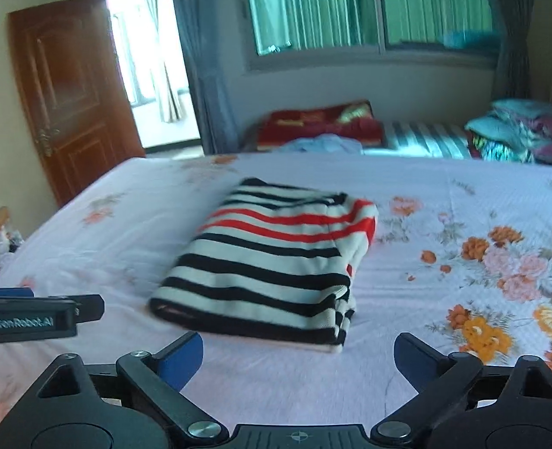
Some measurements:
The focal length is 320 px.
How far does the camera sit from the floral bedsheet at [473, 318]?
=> I'd say 0.279 m.
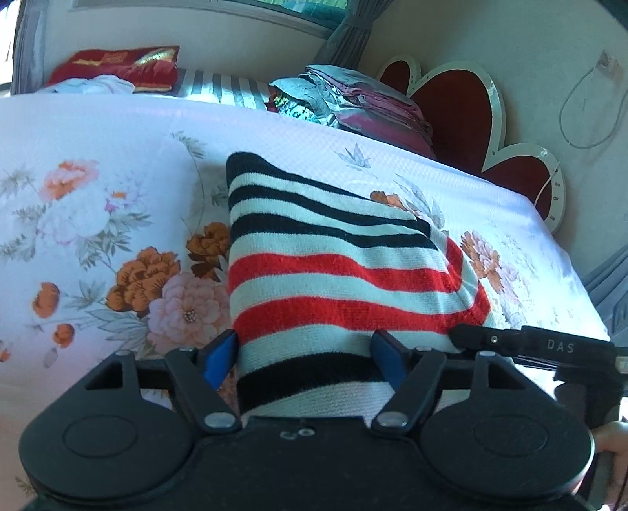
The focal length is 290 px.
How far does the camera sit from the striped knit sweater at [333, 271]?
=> I'd say 0.178 m.
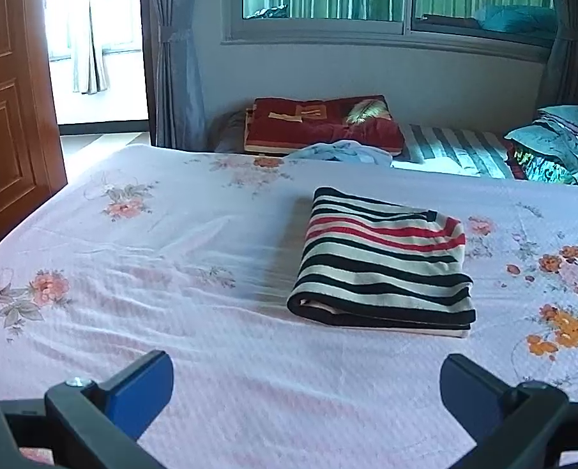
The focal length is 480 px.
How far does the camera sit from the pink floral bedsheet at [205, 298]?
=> I'd say 0.588 m.
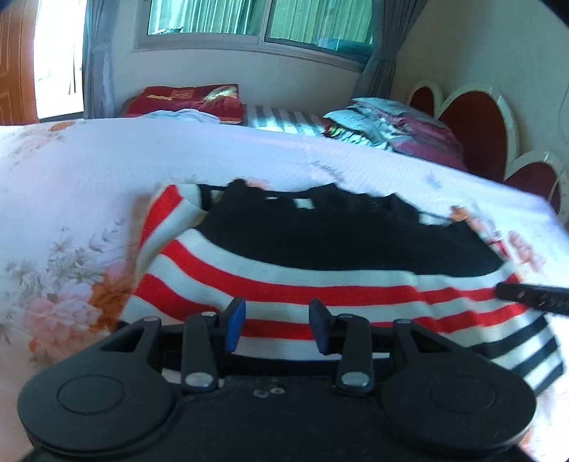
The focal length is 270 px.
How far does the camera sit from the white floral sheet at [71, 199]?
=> I'd say 0.234 m.
